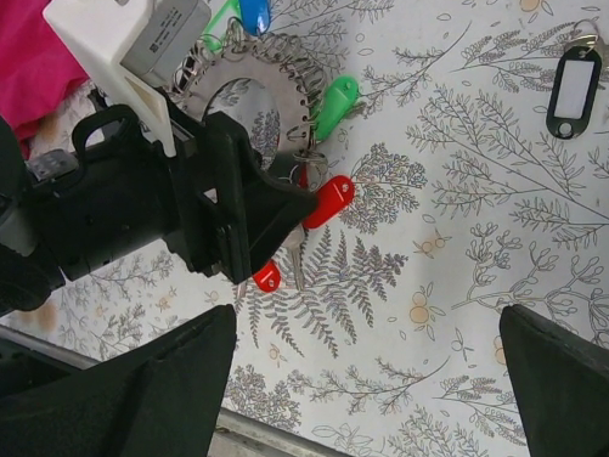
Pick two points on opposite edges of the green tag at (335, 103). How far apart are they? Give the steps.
Real size: about 4.2 cm
Opposite edges: (315, 128), (354, 80)
Apparent size = sqrt((354 - 315)^2 + (128 - 80)^2) = 62 px
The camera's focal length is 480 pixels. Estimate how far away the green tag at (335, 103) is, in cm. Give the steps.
Depth = focal length * real size / apparent size = 480 * 4.2 / 62 = 32.5 cm
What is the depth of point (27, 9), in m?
0.454
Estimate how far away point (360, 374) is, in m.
0.326
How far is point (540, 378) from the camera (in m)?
0.115
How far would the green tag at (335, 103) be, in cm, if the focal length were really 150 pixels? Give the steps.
Depth = focal length * real size / apparent size = 150 * 4.2 / 62 = 10.2 cm
